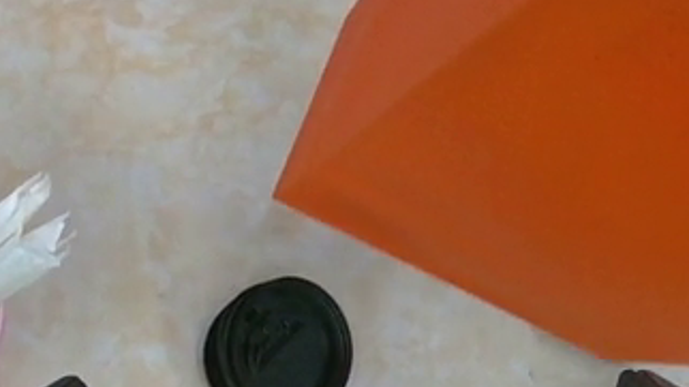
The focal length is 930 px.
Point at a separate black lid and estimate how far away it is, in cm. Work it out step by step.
Position in the image: (279, 338)
Edges: (207, 377), (347, 330)
Apparent size = sqrt((347 - 207)**2 + (377 - 330)**2) = 148 px
Real size ~ 9.8 cm
Distance = focal length * real size / apparent size = 930 * 9.8 / 148 = 61.6 cm
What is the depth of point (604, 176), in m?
0.315
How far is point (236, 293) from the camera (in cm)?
60.0
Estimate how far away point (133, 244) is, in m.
0.634
